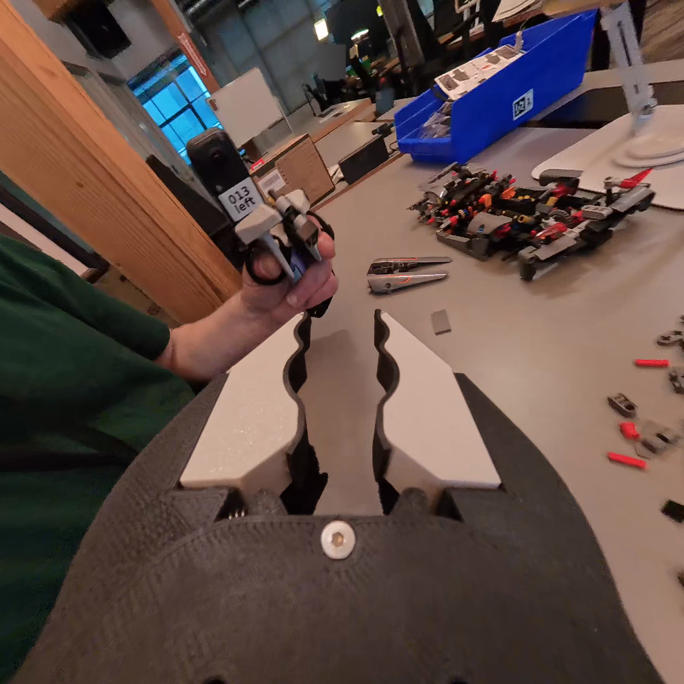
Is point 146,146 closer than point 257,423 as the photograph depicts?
No

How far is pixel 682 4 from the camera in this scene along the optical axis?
7.504ft

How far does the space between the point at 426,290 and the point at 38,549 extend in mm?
403

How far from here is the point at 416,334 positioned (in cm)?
31.5

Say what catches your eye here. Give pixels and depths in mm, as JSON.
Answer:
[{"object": "part-built lego car", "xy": [525, 214], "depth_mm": 316}, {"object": "blue bin", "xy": [492, 107], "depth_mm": 496}]

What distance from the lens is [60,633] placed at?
0.04m

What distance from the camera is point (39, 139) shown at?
1.716ft

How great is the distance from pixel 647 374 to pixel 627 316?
0.05m

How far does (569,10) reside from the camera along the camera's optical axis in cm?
30.5

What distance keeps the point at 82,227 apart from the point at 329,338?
63.8 cm

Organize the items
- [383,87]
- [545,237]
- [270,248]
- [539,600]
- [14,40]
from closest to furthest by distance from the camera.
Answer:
[539,600], [270,248], [545,237], [14,40], [383,87]

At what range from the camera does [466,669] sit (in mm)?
37

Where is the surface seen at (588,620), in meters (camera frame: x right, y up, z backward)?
(0.038, -0.043, -0.044)

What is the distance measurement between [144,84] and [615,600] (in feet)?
22.81

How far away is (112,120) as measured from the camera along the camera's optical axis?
3.63 metres

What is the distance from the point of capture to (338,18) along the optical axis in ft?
15.59

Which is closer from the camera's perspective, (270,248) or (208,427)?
(208,427)

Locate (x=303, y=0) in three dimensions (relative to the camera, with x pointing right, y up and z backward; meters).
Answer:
(-0.671, 5.930, -4.978)
